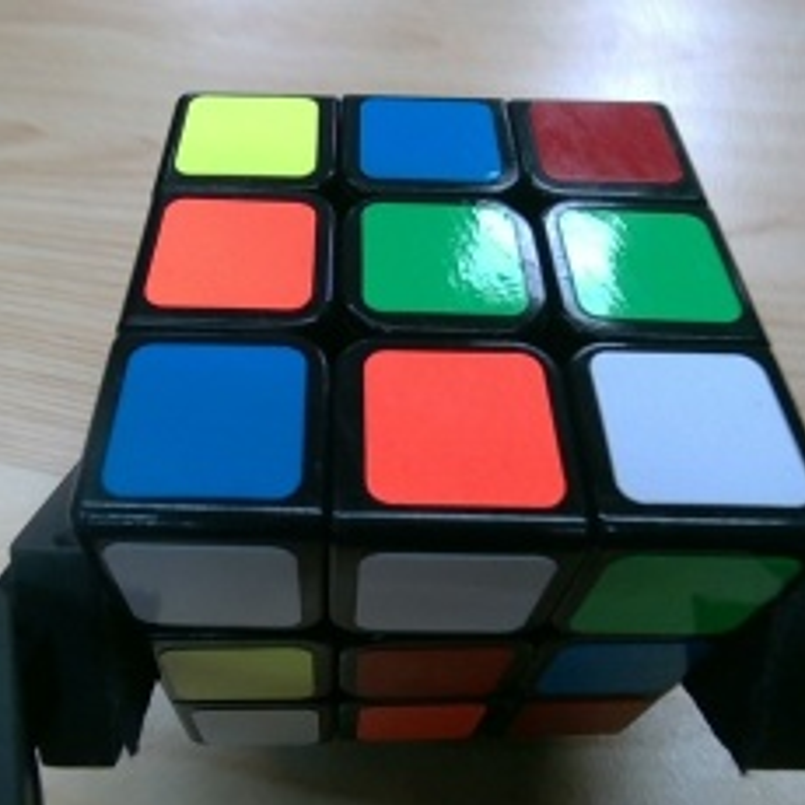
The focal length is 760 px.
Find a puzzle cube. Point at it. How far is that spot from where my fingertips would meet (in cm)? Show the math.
Where the fingertips would meet: at (400, 464), depth ≈ 11.2 cm
Puzzle cube: at (442, 404), depth ≈ 6.2 cm
Ahead = object depth - fingertip depth = 6.2 - 11.2 = -5.0 cm
Right of the fingertips ≈ -0.1 cm
Down from the fingertips ≈ -0.8 cm
Distance = √(ahead² + right² + down²) = √((-5.0)² + (-0.1)² + (-0.8)²) = 5.1 cm
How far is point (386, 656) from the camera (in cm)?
7.3
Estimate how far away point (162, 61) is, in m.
0.217
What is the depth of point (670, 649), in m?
0.072
